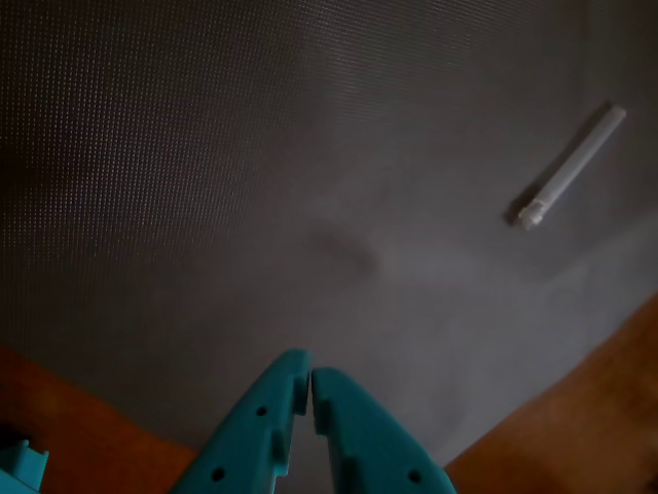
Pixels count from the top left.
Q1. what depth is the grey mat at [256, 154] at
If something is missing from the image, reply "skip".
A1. 0.153 m

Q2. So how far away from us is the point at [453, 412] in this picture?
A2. 0.262 m

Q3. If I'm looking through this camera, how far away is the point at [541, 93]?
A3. 0.166 m

